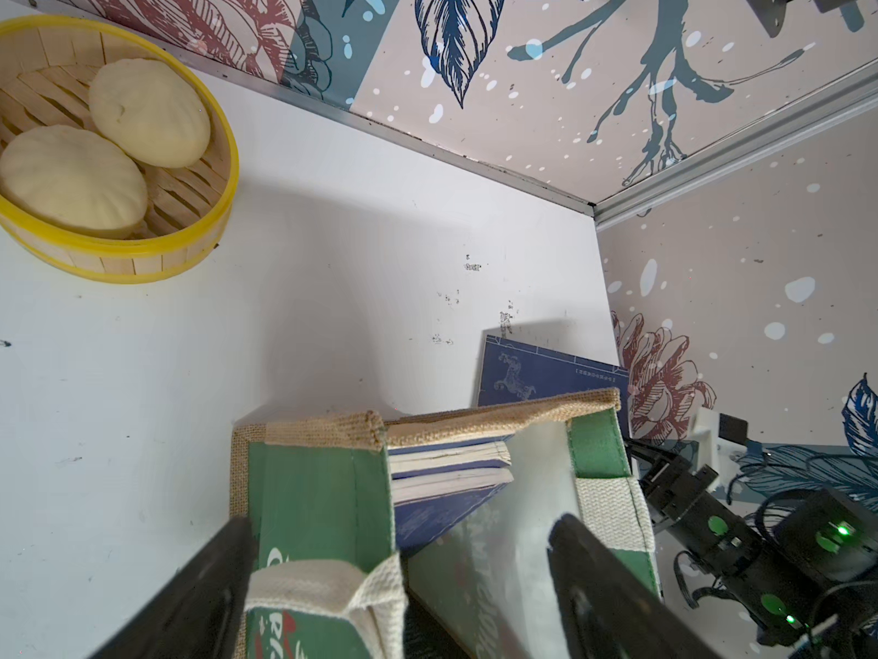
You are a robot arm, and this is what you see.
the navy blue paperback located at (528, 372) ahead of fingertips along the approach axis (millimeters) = 361
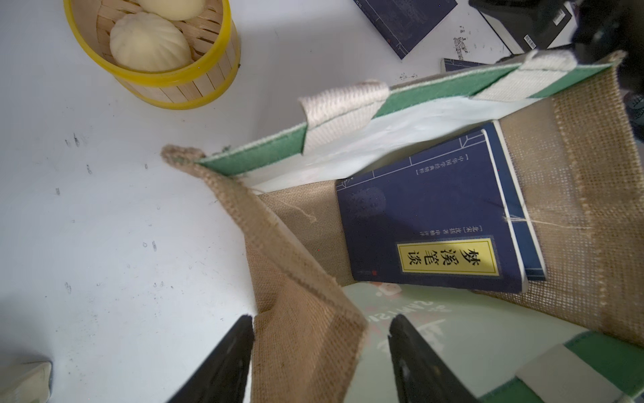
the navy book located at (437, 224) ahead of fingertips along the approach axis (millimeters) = 125
